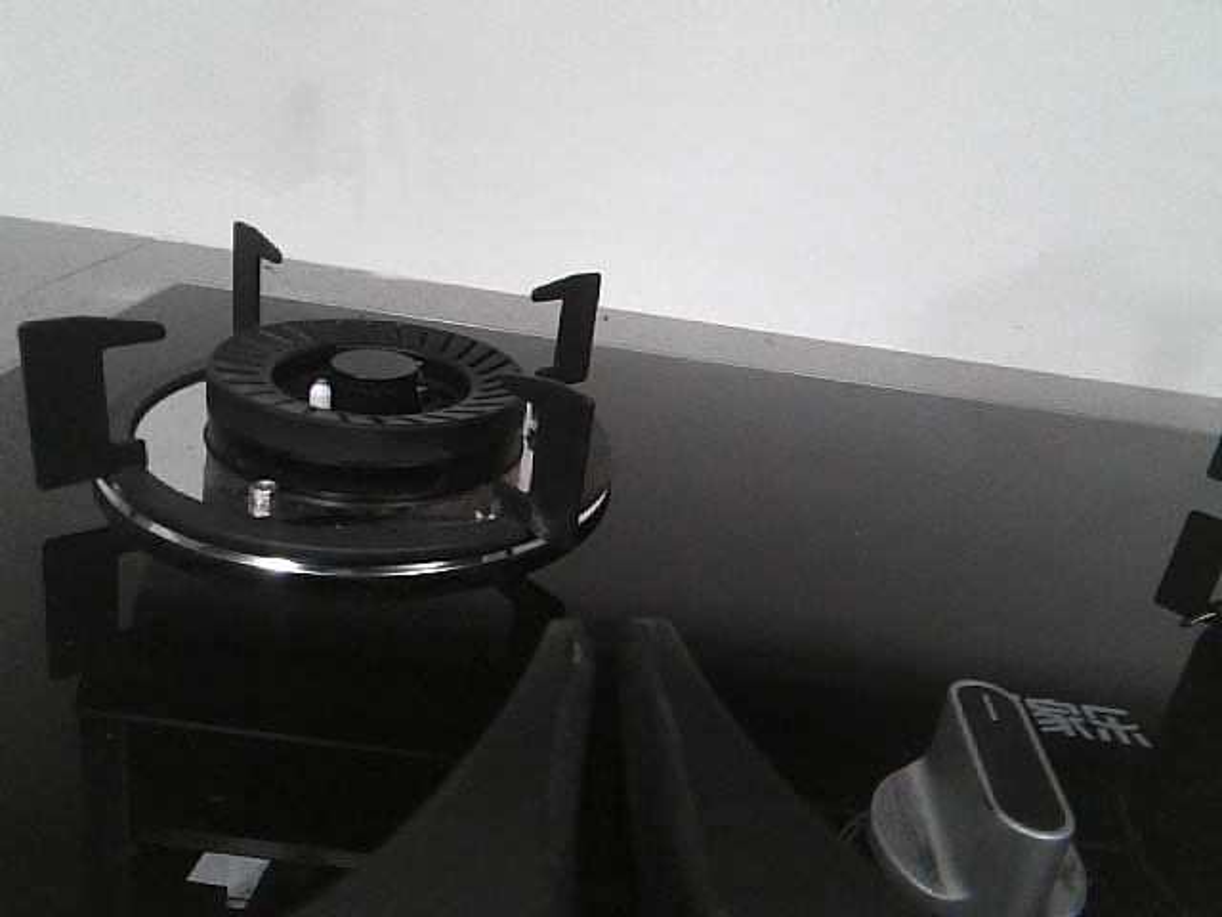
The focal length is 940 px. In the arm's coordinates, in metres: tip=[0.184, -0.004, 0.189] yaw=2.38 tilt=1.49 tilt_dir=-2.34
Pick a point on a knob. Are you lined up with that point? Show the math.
Knob: pixel (984, 784)
Going straight down, the gripper lands: below the image
Error right in the image ≈ 0.077 m
Error up in the image ≈ 0.039 m
Image right, in the arm's axes = (cos(yaw), sin(yaw)) = (cos(2.38), sin(2.38)) = (-0.724, 0.690)
Image up, in the arm's axes = (-sin(yaw), cos(yaw)) = (-0.690, -0.724)
Move = error right × image right + error up × image up = 0.077 × (-0.724, 0.690) + 0.039 × (-0.690, -0.724) = (-0.083, 0.025) m
Target = tip + move = (0.184, -0.004) + (-0.083, 0.025) = (0.101, 0.021) m
Distance to move = √((-0.083)² + 0.025²) = 0.087 m
Lined up (within 0.02 m)? 0.087 ≥ 0.02, so no
